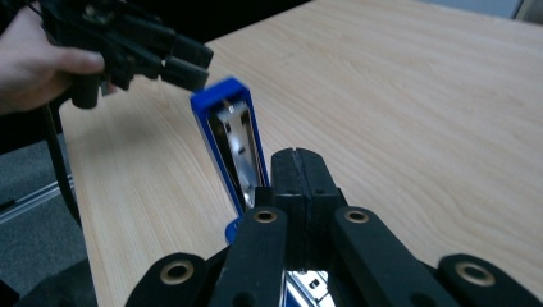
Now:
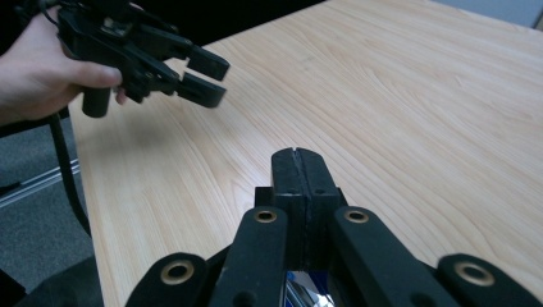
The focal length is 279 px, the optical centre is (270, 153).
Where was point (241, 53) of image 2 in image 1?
[225, 54]
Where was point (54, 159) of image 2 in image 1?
[49, 175]
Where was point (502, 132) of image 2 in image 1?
[470, 108]
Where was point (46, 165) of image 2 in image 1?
[41, 182]
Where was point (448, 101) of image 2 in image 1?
[420, 84]
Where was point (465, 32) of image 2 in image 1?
[436, 23]
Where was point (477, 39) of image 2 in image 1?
[446, 28]
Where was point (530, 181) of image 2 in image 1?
[495, 148]
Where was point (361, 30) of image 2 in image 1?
[339, 27]
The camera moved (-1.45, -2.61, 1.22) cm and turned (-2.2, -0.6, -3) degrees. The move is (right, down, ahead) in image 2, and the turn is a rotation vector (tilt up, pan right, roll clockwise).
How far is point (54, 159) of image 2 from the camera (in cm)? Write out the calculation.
Match in image 1: (49, 175)
Lens distortion: small
With the camera's turn undone = (49, 175) rotated by (2.2, 0.6, 3) degrees = (53, 153)
Parallax in y = 153 - 159 = -6 px, too small to triangulate
Depth by eye ≈ 123.4 cm
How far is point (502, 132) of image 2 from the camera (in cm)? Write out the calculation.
Match in image 1: (470, 108)
Lens distortion: small
With the camera's turn undone = (470, 108) rotated by (2.2, 0.6, 3) degrees = (478, 107)
Parallax in y = 107 - 132 = -25 px
Pixels from centre = 107 - 153 = -46 px
Depth = (focal length · move down - pixels from centre · move ahead) / parallax = (279 · (-2.61) - (-46) · 1.22) / (-25) = (-728.19 - (-56.12)) / (-25) = -672.07 / (-25) = 26.9 cm
